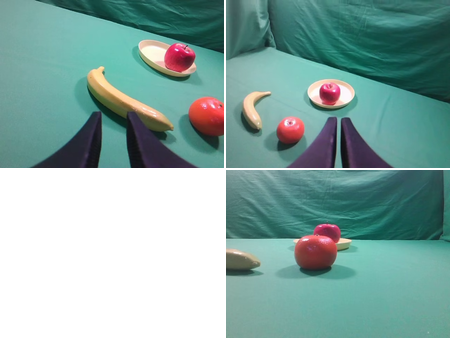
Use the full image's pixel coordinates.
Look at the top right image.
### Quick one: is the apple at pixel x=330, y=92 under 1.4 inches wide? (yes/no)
No.

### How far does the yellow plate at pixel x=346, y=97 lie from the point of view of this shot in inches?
27.0 inches.

